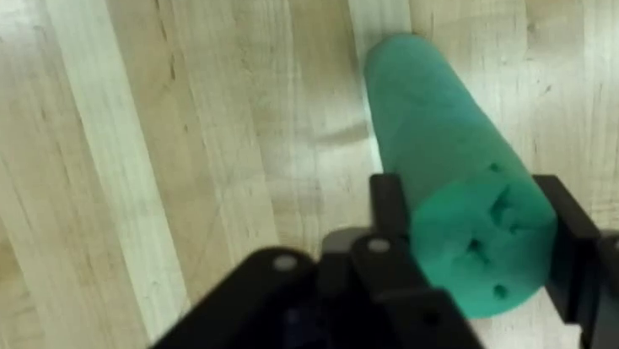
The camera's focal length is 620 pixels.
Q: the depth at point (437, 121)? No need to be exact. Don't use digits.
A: seventeen centimetres
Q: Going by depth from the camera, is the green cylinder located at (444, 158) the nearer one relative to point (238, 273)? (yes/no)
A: no
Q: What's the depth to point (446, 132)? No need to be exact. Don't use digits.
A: sixteen centimetres
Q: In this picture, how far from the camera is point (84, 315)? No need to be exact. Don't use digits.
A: thirty-four centimetres
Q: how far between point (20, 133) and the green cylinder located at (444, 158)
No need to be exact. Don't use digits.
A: twenty-three centimetres
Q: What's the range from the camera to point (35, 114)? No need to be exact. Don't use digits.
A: thirty centimetres
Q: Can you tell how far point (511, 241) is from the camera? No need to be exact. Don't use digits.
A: fourteen centimetres
